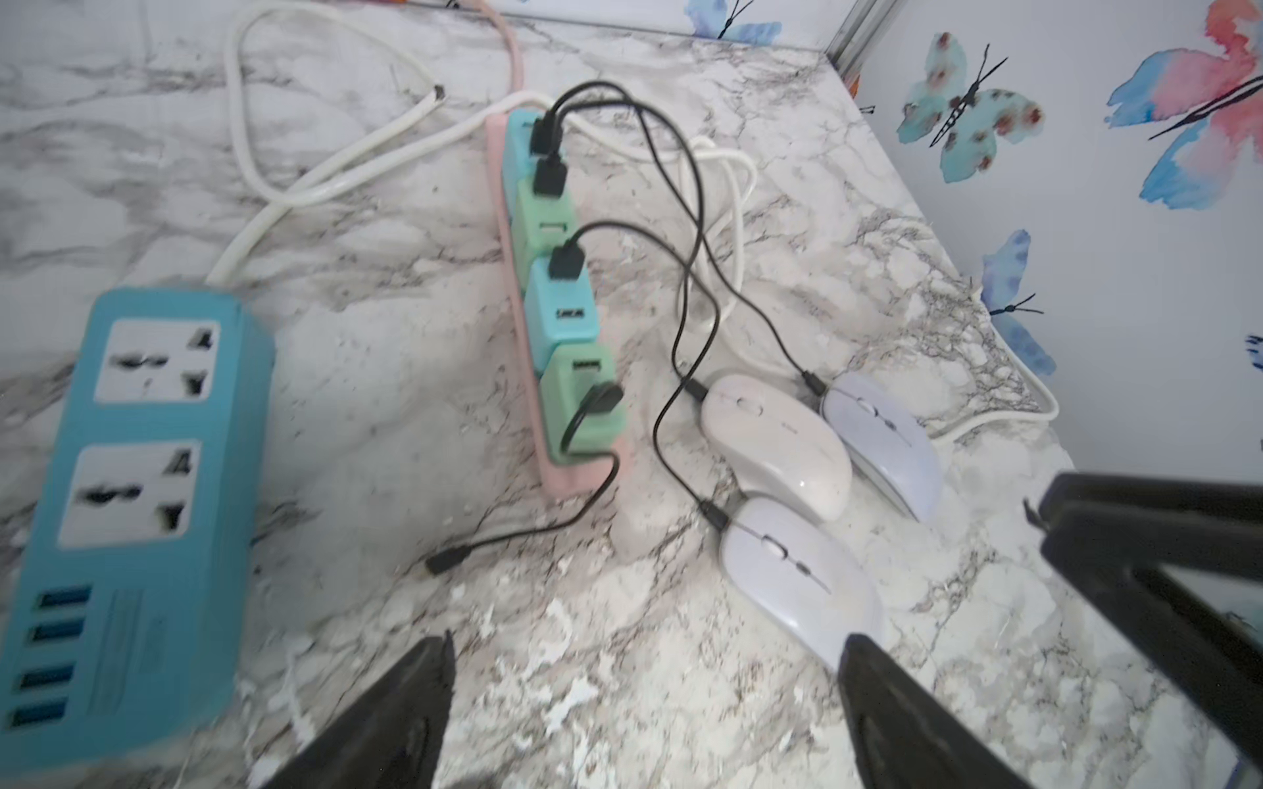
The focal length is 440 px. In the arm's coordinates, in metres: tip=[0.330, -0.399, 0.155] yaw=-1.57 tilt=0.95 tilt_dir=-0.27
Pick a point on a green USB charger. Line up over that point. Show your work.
Green USB charger: at (581, 365)
Where the gripper would land: (538, 635)
Offset right in the image ≈ -0.002 m
Offset up in the image ≈ 0.098 m
Image right, in the arm's axes = (cos(yaw), sin(yaw)) = (cos(-1.57), sin(-1.57)) = (0.001, -1.000)
Image up, in the arm's axes = (-sin(yaw), cos(yaw)) = (1.000, 0.001)
Move = offset right × image right + offset up × image up = -0.002 × (0.001, -1.000) + 0.098 × (1.000, 0.001) = (0.098, 0.002) m
Goal = tip + move = (0.330, -0.399) + (0.098, 0.002) = (0.428, -0.397) m
Distance to move = √(0.098² + 0.002²) = 0.098 m
Lined up before the move (within 0.02 m)? 0.098 ≥ 0.02, so no
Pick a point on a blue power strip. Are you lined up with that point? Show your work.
Blue power strip: at (125, 626)
Where the gripper would land: (538, 635)
Offset right in the image ≈ -0.142 m
Offset up in the image ≈ 0.006 m
Image right, in the arm's axes = (cos(yaw), sin(yaw)) = (cos(-1.57), sin(-1.57)) = (0.001, -1.000)
Image up, in the arm's axes = (-sin(yaw), cos(yaw)) = (1.000, 0.001)
Move = offset right × image right + offset up × image up = -0.142 × (0.001, -1.000) + 0.006 × (1.000, 0.001) = (0.006, 0.142) m
Goal = tip + move = (0.330, -0.399) + (0.006, 0.142) = (0.336, -0.257) m
Distance to move = √(0.006² + 0.142²) = 0.142 m
Lined up (within 0.02 m)? 0.142 ≥ 0.02, so no
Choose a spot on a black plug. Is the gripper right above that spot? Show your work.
Black plug: at (568, 256)
Where the gripper would land: (538, 635)
Offset right in the image ≈ -0.013 m (measured parallel to the ground, though from here the point appears right of the landing spot)
Offset up in the image ≈ 0.141 m
Image right, in the arm's axes = (cos(yaw), sin(yaw)) = (cos(-1.57), sin(-1.57)) = (0.001, -1.000)
Image up, in the arm's axes = (-sin(yaw), cos(yaw)) = (1.000, 0.001)
Move = offset right × image right + offset up × image up = -0.013 × (0.001, -1.000) + 0.141 × (1.000, 0.001) = (0.141, 0.013) m
Goal = tip + move = (0.330, -0.399) + (0.141, 0.013) = (0.471, -0.386) m
Distance to move = √(0.141² + 0.013²) = 0.142 m
Lined up (within 0.02 m)? 0.142 ≥ 0.02, so no
